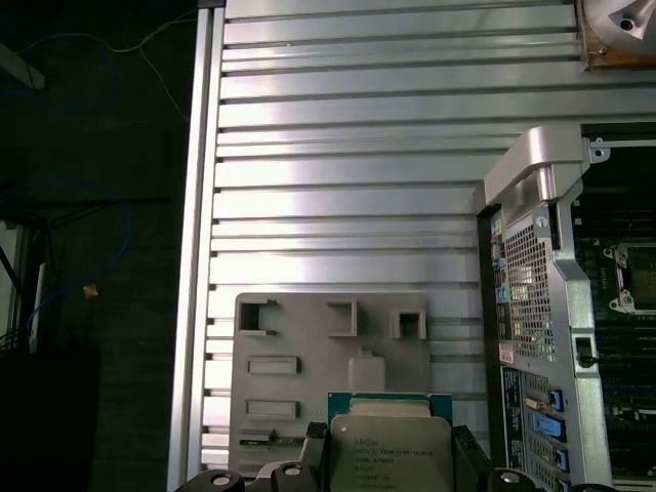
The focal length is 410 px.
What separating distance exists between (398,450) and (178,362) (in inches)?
15.75

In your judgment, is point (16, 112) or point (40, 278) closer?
point (40, 278)

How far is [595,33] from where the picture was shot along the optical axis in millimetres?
483

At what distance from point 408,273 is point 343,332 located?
10.3 cm

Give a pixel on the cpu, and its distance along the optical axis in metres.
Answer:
[390,451], 0.120 metres

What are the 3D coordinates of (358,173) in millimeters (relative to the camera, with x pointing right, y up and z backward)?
(36, 93, -489)

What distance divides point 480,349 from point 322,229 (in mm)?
221

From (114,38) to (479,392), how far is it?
1.76 meters

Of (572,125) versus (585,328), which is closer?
(585,328)

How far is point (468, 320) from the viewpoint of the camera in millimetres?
448

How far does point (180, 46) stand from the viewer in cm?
150.2

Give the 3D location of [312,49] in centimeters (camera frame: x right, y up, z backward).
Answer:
(-2.1, 26.1, -52.3)

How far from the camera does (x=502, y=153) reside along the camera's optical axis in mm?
478

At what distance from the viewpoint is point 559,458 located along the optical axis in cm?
29.4

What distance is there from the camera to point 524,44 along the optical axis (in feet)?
1.64

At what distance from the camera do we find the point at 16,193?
4.730 ft

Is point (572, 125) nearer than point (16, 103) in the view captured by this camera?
Yes

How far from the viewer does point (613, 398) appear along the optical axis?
40.0 centimetres
